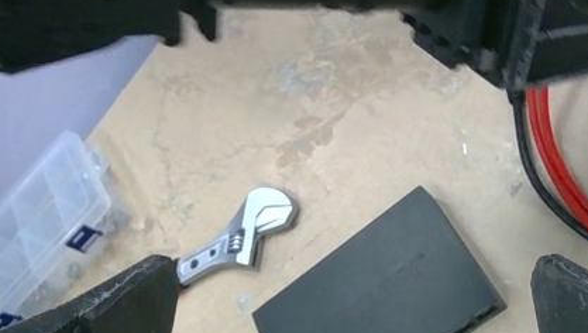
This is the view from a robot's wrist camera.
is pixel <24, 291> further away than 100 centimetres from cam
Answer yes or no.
No.
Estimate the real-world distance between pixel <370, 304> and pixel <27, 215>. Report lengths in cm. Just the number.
40.8
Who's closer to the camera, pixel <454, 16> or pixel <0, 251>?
pixel <454, 16>
